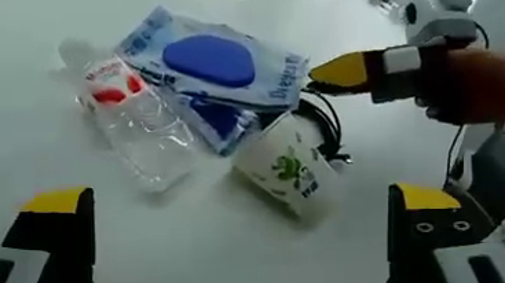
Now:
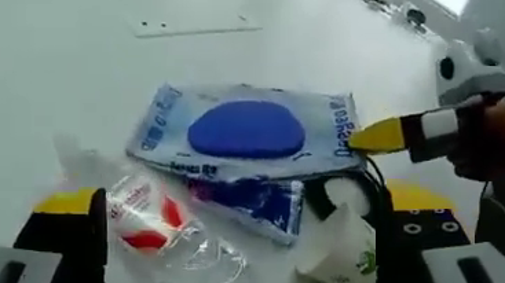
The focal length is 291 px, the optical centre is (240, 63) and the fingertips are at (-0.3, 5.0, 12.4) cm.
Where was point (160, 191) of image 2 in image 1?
[129, 69]
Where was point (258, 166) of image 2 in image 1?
[207, 86]
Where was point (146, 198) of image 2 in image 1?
[117, 70]
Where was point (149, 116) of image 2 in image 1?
[137, 30]
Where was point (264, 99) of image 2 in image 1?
[235, 40]
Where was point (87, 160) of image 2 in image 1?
[81, 50]
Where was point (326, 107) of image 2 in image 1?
[282, 60]
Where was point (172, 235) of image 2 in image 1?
[130, 96]
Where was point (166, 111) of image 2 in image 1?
[153, 29]
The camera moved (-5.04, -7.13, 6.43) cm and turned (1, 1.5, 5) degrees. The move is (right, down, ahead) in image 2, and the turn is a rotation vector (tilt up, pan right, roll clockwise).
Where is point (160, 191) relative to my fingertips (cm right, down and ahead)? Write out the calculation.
Same point in image 1: (129, 69)
Lens distortion: too large to triangulate
Estimated depth ~ 18.4 cm
Right of the camera ~ -5.7 cm
Down from the camera ~ 9.0 cm
From the fingertips = (right, down, depth) - fingertips = (-5.7, 9.0, 18.4) - (-0.3, 5.0, 12.4) = (-5.4, 4.0, 6.0) cm
Between the fingers? no
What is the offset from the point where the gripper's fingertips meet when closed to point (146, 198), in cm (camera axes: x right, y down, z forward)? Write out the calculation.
Same point in image 1: (117, 70)
Lens distortion: too large to triangulate
Estimated depth ~ 17.2 cm
Right of the camera ~ -6.3 cm
Down from the camera ~ 9.0 cm
From the fingertips = (right, down, depth) - fingertips = (-6.3, 9.0, 17.2) - (-0.3, 5.0, 12.4) = (-6.0, 4.0, 4.8) cm
Between the fingers? no
